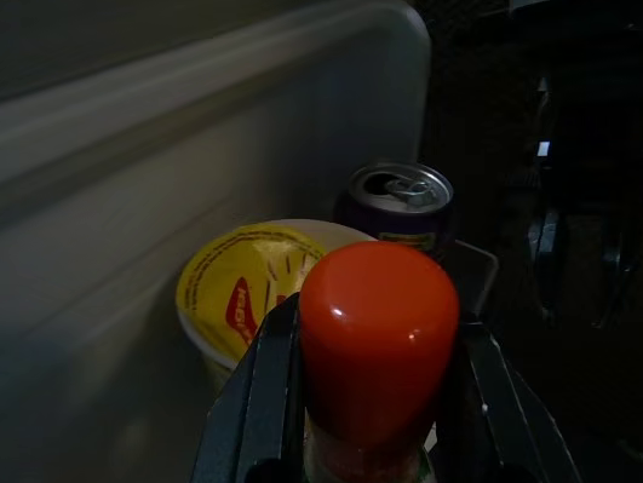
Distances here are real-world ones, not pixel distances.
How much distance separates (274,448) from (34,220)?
14.1cm

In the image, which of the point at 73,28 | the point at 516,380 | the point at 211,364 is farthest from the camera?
the point at 211,364

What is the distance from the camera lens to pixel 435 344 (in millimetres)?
74

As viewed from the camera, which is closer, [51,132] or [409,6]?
[51,132]

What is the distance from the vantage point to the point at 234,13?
20.9 cm

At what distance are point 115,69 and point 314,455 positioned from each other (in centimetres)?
14.2

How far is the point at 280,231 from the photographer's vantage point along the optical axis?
9.83 inches

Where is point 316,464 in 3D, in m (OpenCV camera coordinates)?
(-0.001, 0.046, 0.099)

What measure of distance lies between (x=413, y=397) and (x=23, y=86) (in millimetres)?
138

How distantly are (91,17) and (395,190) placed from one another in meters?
0.18

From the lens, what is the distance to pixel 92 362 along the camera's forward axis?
0.730ft

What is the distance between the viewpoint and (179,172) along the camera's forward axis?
227 millimetres

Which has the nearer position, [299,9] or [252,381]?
[252,381]

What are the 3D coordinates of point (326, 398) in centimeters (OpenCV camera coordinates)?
(0.1, 2.7, 8.1)

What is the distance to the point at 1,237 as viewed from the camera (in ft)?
0.52

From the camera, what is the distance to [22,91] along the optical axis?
0.465 ft

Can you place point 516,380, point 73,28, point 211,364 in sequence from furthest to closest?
point 211,364 > point 73,28 > point 516,380

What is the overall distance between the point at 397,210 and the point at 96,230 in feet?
0.50

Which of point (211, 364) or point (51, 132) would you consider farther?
point (211, 364)

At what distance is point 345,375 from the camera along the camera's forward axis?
0.247ft

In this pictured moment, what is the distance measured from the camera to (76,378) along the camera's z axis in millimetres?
217

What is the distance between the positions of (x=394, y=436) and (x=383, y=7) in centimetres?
27.2

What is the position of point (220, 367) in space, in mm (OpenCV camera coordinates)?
(-43, 55, 210)
